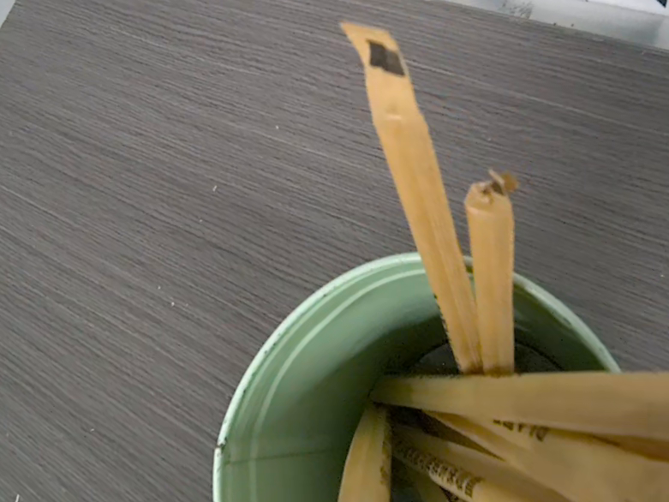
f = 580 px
distance camera to the spot at pixel x=594, y=248 - 28.7 centimetres
the spot at pixel x=14, y=124 observed depth - 46.4 centimetres
more remote of the spot at pixel x=182, y=379 and the spot at pixel x=576, y=164 - the spot at pixel x=182, y=379
the spot at pixel x=110, y=290 depth estimate - 38.5 centimetres
the spot at pixel x=140, y=463 camera distance - 34.4 centimetres
the spot at pixel x=601, y=140 depth - 29.8 centimetres
distance between the spot at pixel x=576, y=164 and the spot at pixel x=594, y=248 - 4.4 centimetres
distance from the spot at pixel x=140, y=463 to the spot at pixel x=182, y=379 - 4.8 centimetres
